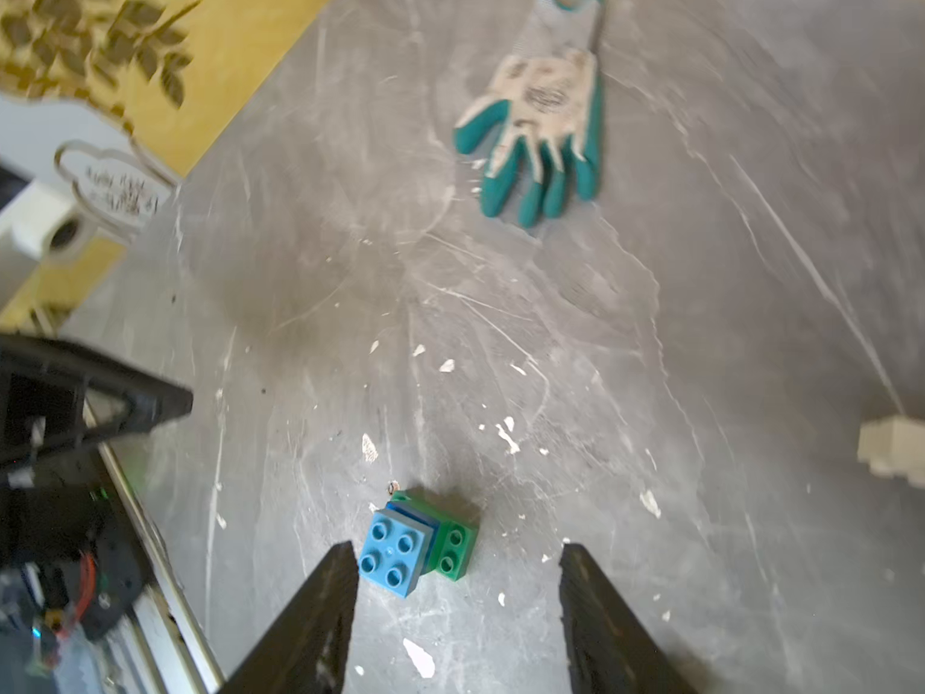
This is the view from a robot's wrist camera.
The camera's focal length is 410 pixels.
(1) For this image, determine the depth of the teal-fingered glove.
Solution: 36.1 cm
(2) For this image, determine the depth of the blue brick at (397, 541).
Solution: 22.8 cm
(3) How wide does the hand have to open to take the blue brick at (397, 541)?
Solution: 3.6 cm
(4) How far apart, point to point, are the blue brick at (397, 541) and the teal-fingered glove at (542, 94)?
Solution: 35.1 cm
